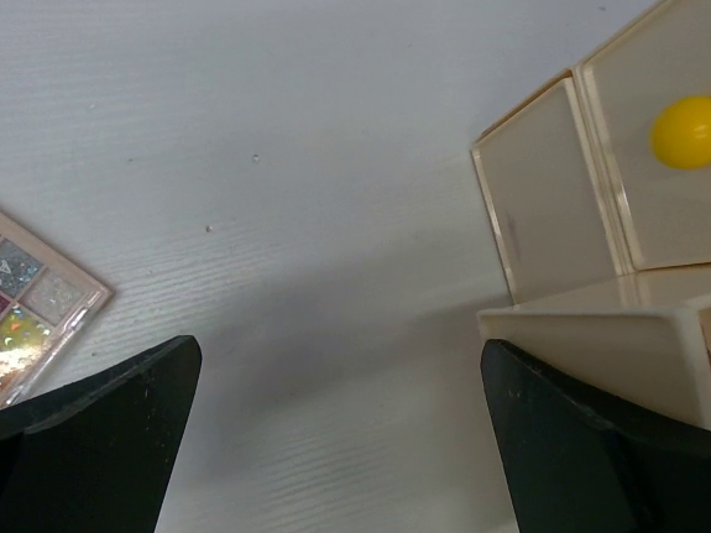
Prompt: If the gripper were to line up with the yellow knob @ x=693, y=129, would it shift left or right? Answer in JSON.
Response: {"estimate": "right"}

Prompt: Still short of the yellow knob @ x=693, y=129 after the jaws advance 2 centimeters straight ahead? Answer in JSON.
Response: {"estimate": true}

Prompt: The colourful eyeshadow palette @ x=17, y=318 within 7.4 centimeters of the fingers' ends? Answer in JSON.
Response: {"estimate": false}

